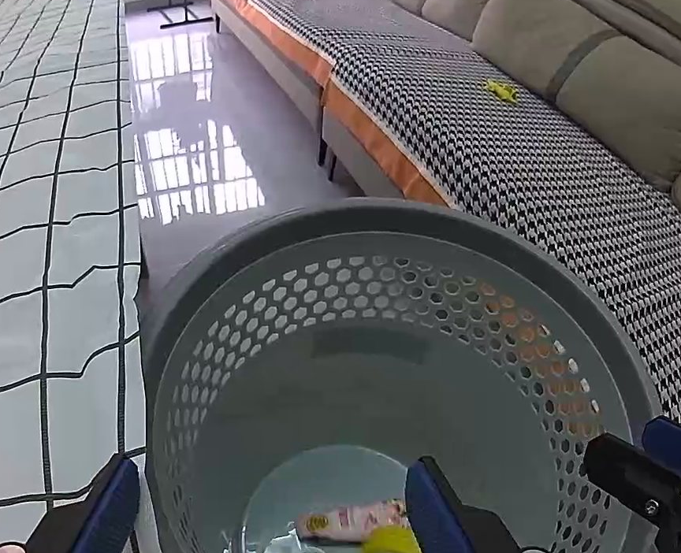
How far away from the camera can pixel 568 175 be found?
0.881m

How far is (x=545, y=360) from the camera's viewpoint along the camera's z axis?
0.924 ft

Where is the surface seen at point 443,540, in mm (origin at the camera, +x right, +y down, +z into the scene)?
(22, 52, 85)

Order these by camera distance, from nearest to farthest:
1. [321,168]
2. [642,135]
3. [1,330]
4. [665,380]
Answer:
[1,330]
[665,380]
[642,135]
[321,168]

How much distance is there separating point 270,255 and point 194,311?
0.056 meters

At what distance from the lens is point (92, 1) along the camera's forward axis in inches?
21.56

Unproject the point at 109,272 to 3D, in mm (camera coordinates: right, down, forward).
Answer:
(-94, -3, 183)

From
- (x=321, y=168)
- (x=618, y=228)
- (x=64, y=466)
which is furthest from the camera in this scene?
(x=321, y=168)

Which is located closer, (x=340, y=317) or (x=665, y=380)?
(x=340, y=317)

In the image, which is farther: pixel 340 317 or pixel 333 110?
pixel 333 110

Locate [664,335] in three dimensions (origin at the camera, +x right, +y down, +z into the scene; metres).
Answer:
(0.499, 0.071, 0.617)

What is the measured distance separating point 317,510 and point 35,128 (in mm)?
385

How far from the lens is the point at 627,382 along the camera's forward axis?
22.2cm

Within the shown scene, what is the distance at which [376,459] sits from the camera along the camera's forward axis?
0.425 m

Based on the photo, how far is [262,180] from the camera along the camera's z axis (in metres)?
1.526

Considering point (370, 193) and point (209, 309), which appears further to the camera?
point (370, 193)

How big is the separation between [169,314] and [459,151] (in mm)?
751

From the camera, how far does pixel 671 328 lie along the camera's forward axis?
24.96 inches

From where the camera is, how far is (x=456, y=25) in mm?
1503

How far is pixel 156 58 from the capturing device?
2.267 metres

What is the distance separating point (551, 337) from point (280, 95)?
6.330 ft

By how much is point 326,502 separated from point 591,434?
0.248 m

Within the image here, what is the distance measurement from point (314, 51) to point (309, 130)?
537mm
